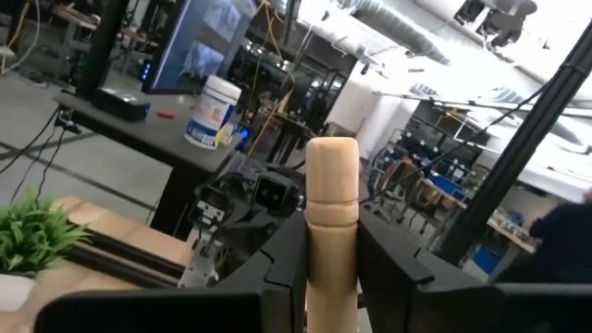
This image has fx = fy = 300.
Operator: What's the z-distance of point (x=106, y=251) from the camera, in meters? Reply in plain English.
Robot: The z-distance from the camera to point (x=106, y=251) is 0.556 meters.
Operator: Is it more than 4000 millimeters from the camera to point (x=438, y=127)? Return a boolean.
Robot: True
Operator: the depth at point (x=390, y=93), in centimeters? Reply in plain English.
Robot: Point (x=390, y=93) is at a depth of 532.6 centimeters.
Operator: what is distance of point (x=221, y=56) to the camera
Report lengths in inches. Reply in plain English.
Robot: From the viewpoint of this photo, point (x=221, y=56) is 44.0 inches away.
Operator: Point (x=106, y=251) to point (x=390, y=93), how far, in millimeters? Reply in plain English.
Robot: The distance separating point (x=106, y=251) and point (x=390, y=93) is roughly 5387 millimeters.
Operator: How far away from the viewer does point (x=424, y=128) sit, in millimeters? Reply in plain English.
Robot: In camera coordinates, point (x=424, y=128) has a depth of 5406 millimeters.
